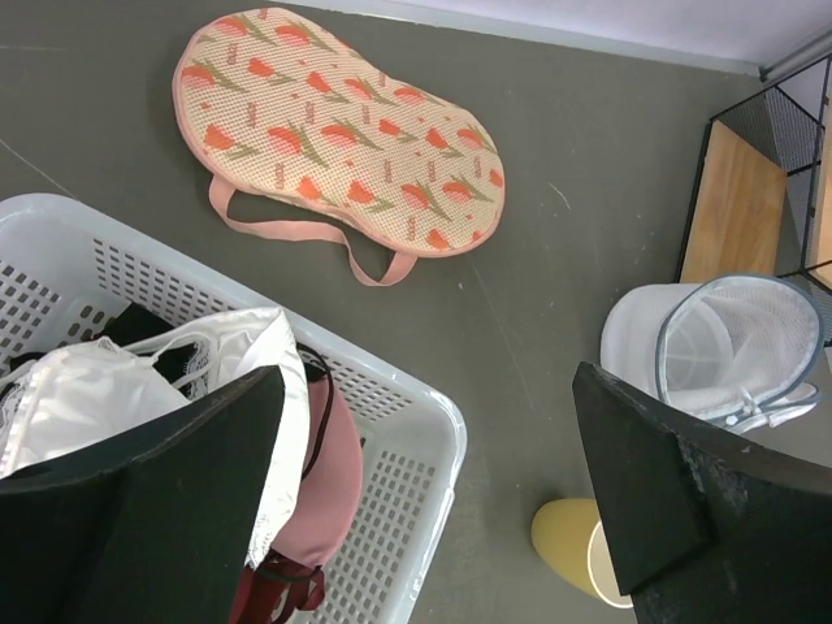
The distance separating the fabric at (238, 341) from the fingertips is 222 mm.
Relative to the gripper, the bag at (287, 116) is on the left.
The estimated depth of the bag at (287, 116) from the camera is 433 mm.
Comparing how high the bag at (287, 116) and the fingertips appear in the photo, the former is higher.
